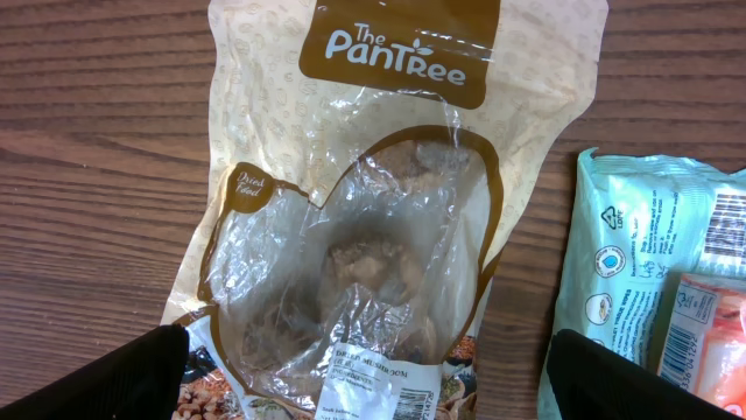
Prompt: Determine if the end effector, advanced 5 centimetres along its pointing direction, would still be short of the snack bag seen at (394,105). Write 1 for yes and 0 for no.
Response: 1

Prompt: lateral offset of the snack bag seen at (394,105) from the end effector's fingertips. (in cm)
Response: right by 1.0 centimetres

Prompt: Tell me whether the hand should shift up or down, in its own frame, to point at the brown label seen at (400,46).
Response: up

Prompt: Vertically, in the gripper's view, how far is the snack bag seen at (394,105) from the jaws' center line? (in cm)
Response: up by 4.6 centimetres

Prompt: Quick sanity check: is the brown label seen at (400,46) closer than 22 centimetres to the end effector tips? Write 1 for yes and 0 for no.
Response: 1

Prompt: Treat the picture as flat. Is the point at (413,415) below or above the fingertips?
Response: below

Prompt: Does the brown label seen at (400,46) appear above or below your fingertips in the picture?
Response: above

